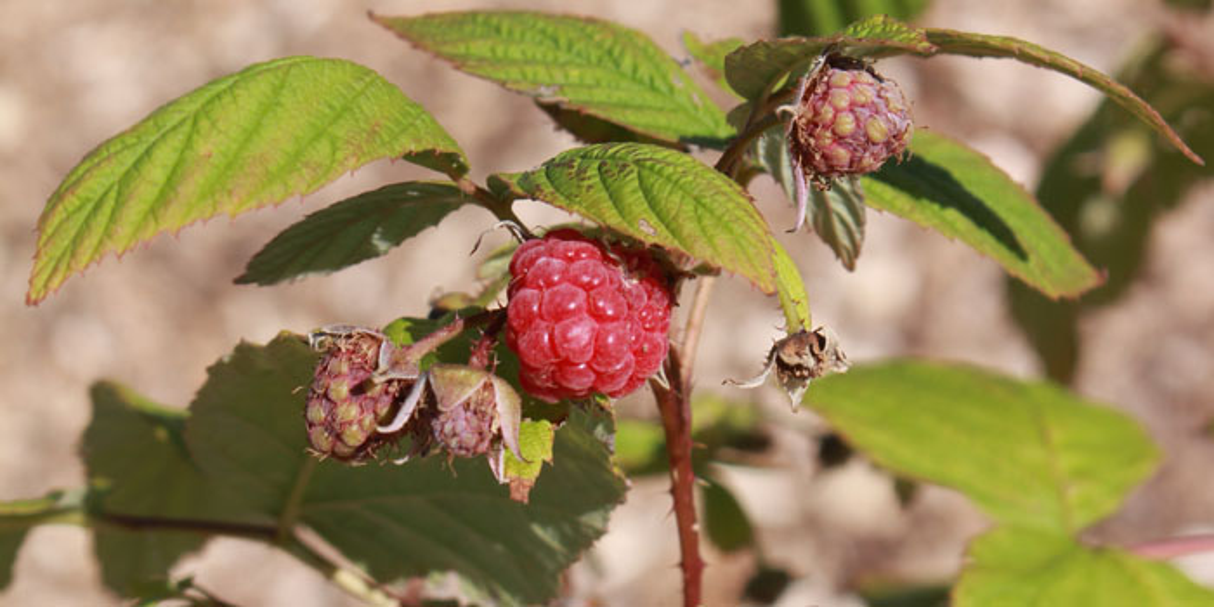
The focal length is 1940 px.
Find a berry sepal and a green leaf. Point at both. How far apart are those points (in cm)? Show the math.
Berry sepal: pixel (800, 363), depth ≈ 20.6 cm
Green leaf: pixel (923, 44), depth ≈ 19.6 cm
Difference in the image plane ≈ 3.5 cm
Depth difference = 20.6 − 19.6 = 1.0 cm
Distance = √(difference in the image plane² + depth difference²) = √(3.5² + 1.0²) = 3.6 cm
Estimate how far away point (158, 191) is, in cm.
20.3
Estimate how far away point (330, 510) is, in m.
0.28
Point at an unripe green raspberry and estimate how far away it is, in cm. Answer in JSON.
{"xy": [848, 122], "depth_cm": 19.8}
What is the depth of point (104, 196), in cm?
20.5
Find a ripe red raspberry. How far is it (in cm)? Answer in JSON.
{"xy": [585, 316], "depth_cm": 20.7}
